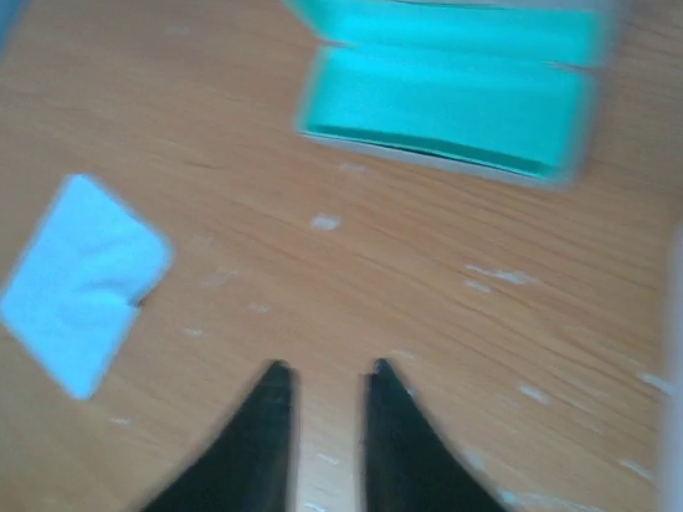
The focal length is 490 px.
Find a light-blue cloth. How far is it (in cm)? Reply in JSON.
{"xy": [92, 260], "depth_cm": 38.2}
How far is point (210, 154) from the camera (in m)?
0.362
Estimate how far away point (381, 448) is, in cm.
6.2
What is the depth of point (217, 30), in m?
0.389
